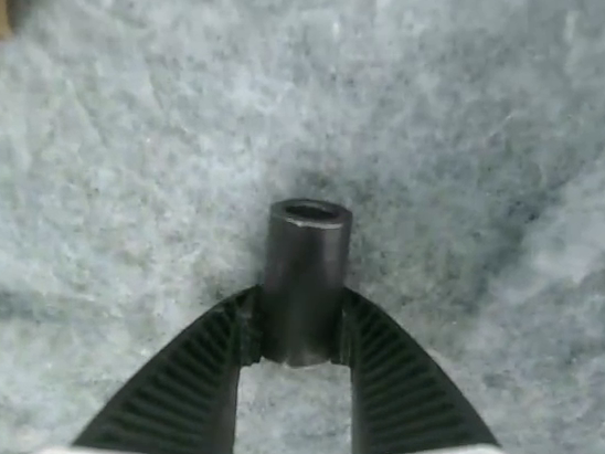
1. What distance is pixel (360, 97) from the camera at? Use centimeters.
10.8 centimeters.
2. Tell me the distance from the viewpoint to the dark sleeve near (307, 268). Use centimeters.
10.6 centimeters.
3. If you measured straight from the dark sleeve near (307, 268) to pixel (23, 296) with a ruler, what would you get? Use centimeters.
7.3 centimeters.
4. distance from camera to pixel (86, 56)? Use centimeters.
10.8 centimeters.
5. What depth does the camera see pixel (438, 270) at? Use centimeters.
11.8 centimeters.
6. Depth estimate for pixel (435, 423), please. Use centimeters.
8.3 centimeters.
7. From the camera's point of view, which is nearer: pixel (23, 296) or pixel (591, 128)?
Pixel (591, 128).
